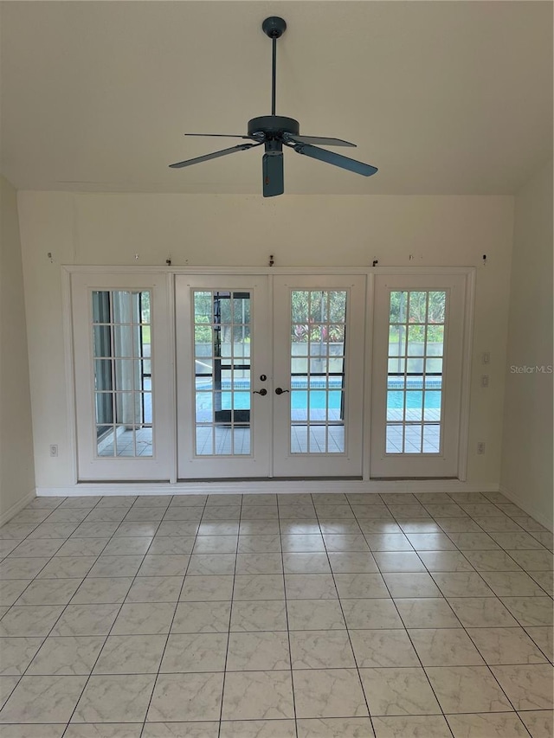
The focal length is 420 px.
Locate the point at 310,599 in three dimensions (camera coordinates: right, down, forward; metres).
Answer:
(0.20, 1.36, 2.46)

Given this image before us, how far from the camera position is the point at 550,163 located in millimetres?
3246

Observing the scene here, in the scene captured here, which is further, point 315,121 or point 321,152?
point 315,121

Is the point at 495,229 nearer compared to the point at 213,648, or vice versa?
the point at 213,648

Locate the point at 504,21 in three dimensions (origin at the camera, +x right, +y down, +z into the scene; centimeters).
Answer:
(120, -184, 219)

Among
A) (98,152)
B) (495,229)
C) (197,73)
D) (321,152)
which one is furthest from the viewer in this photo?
(495,229)

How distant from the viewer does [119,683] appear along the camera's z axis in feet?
6.16

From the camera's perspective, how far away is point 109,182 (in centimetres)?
351

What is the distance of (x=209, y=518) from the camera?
137 inches

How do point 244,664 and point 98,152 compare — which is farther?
point 98,152

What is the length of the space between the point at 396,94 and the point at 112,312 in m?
2.84

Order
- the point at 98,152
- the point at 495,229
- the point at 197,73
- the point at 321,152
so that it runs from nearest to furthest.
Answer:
the point at 321,152 → the point at 197,73 → the point at 98,152 → the point at 495,229

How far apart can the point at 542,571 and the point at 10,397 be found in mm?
4214

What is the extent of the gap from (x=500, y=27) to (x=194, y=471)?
3869 millimetres

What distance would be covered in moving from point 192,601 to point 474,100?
360 cm

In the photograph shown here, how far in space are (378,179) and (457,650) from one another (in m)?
3.33

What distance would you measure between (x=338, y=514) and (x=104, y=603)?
1913 millimetres

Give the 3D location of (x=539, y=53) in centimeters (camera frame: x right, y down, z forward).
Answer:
(150, -181, 238)

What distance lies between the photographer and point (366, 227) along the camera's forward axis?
148 inches

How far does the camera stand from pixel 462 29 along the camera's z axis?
2.23m

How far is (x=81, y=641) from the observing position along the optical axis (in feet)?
7.00

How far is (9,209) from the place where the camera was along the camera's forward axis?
138 inches

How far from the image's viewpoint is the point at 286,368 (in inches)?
154
